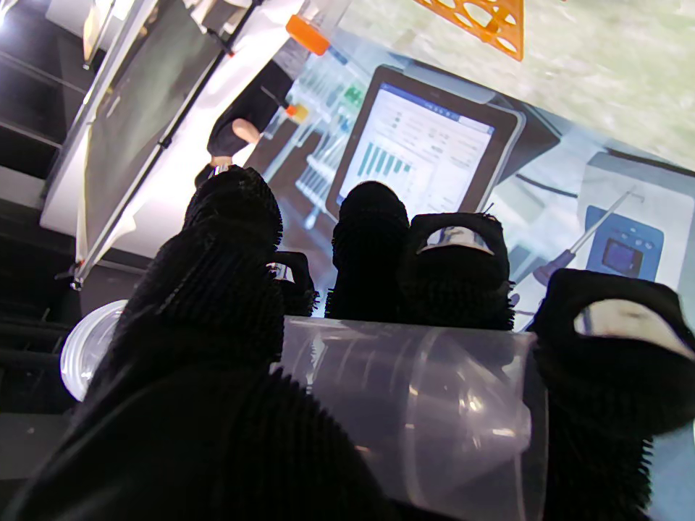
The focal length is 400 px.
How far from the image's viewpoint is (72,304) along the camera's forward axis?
3429mm

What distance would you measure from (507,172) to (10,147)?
4444mm

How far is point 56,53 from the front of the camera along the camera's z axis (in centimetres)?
373.3

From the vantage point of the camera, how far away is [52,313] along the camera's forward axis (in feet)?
11.897

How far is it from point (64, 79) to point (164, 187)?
322.3cm

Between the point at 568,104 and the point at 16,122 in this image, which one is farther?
the point at 16,122

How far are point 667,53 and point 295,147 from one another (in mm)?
883

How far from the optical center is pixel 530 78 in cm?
45.2

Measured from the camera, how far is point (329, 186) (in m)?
0.941

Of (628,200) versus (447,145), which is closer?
(628,200)

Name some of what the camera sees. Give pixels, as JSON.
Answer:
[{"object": "clear test tube", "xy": [402, 406]}]

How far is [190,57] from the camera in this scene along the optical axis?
5.366 ft

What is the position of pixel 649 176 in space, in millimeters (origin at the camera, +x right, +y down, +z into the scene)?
(437, -122, 557)

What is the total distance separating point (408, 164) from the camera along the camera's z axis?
33.08 inches

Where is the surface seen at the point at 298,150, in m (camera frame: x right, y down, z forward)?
(-0.127, -0.290, 1.040)

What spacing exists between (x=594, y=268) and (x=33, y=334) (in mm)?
3693

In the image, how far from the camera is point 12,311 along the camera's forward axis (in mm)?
3510

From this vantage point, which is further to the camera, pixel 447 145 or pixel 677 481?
pixel 447 145
